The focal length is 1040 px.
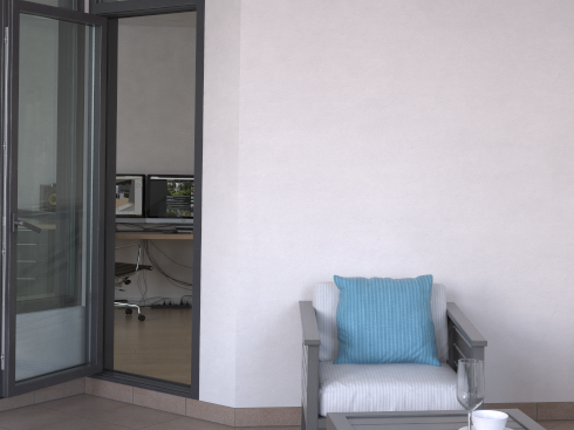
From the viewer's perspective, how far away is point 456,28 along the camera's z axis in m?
5.34

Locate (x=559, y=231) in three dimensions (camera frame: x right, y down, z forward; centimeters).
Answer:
(144, 9, 546)

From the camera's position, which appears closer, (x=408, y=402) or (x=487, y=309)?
(x=408, y=402)

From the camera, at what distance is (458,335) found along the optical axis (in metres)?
5.06

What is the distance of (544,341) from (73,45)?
9.82 feet

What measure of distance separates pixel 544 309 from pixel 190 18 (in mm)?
4960

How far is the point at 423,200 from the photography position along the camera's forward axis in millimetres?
5375

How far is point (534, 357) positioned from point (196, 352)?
5.86 ft

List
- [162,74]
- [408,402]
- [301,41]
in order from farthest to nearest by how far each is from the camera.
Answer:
[162,74], [301,41], [408,402]

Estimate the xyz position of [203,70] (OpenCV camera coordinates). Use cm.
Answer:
(-43, -75, 539)

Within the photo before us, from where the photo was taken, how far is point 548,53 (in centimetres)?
540

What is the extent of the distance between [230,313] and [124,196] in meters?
4.76

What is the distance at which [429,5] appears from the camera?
5.32m

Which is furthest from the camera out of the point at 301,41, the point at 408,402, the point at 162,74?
the point at 162,74

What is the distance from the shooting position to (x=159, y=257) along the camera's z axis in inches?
397

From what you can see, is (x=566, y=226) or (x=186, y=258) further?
(x=186, y=258)

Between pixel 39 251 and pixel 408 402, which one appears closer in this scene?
pixel 408 402

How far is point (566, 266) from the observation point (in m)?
5.48

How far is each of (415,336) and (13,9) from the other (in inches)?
100

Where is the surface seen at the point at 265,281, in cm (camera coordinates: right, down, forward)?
(-11, 34, 531)

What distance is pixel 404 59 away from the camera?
5.32 meters

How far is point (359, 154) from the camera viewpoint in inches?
210

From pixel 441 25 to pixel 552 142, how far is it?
2.81 feet
